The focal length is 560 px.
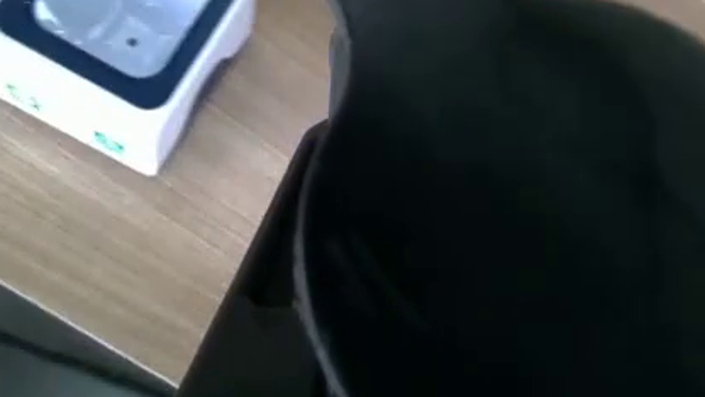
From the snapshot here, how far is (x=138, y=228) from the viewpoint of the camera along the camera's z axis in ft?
0.981

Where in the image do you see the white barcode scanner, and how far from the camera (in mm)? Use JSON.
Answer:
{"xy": [119, 22], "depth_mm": 260}

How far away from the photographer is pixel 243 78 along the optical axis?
33.3cm

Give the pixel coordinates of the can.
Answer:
(553, 201)

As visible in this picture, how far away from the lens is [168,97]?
254 mm

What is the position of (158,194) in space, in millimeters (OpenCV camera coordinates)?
(-106, -3, 306)

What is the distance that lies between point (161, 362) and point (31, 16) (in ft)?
0.580

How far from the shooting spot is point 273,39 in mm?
343

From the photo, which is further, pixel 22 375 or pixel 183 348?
pixel 22 375

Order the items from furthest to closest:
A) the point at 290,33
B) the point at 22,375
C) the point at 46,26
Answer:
the point at 22,375
the point at 290,33
the point at 46,26

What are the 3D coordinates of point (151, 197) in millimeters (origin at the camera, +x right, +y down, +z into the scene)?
(-109, -1, 304)

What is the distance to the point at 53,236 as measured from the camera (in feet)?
0.945

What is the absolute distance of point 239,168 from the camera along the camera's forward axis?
320 millimetres

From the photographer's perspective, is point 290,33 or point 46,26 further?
point 290,33

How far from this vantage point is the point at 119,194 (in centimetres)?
30.0

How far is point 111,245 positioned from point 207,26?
125 mm

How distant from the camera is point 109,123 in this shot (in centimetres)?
26.8

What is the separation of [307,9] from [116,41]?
0.135 metres

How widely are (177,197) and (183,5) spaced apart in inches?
4.04
